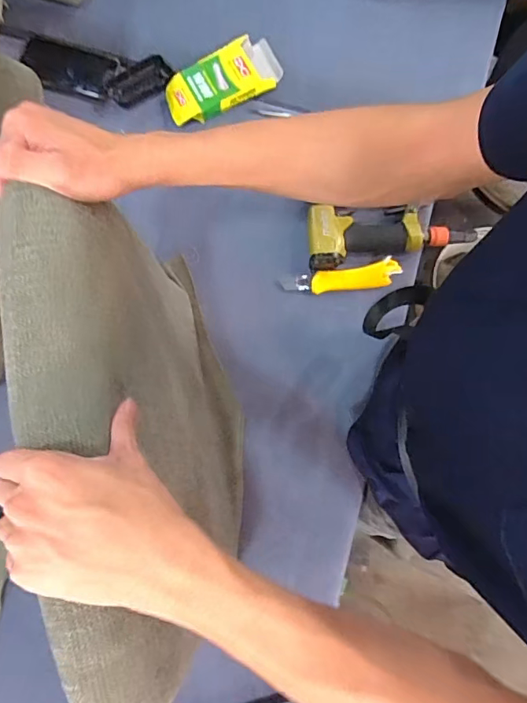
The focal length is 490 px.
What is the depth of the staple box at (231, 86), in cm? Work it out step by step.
Opposite edges: (167, 105), (274, 55)
Actual size across the line of sight: about 19.0 cm
Apparent size = sqrt((274 - 167)^2 + (105 - 55)^2) = 118 px
Depth = focal length * actual size / apparent size = 490 * 19.0 / 118 = 78.9 cm
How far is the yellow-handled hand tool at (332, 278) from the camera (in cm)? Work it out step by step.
Opposite edges: (282, 290), (401, 265)
Actual size across the line of sight: about 18.3 cm
Apparent size = sqrt((401 - 282)^2 + (290 - 265)^2) = 122 px
Depth = focal length * actual size / apparent size = 490 * 18.3 / 122 = 73.5 cm
